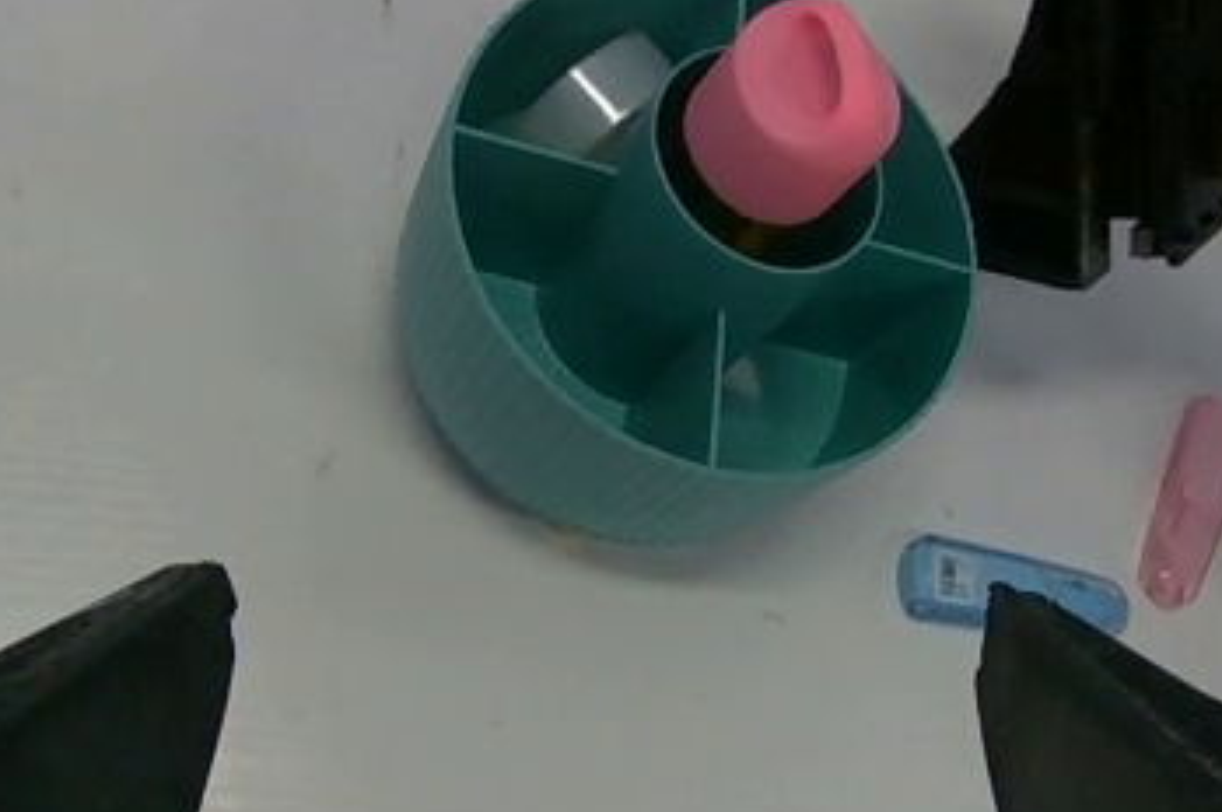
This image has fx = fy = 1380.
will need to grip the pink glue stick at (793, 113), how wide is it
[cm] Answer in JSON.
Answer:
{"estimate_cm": 4.8}
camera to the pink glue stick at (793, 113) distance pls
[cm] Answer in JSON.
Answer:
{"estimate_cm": 29.8}
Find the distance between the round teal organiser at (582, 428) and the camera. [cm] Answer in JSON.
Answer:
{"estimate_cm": 32.3}
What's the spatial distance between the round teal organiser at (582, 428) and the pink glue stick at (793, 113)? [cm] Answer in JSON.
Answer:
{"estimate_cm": 8.6}
